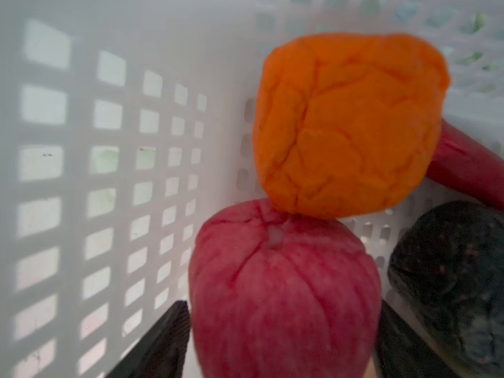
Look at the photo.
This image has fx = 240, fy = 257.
Query: Tell me whether the red strip located at x=482, y=179 sits left of the fingers.
Result: nope
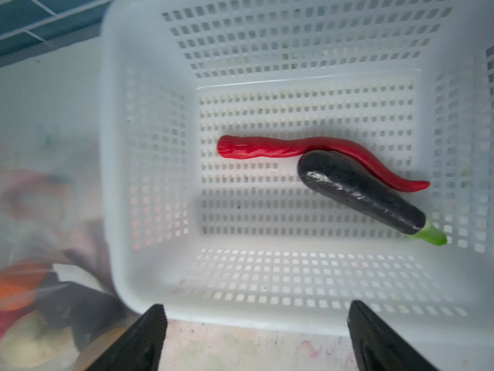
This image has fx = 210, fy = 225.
Query: Tell me whether the long red strip located at x=272, y=150 sits left of the fingers.
Result: nope
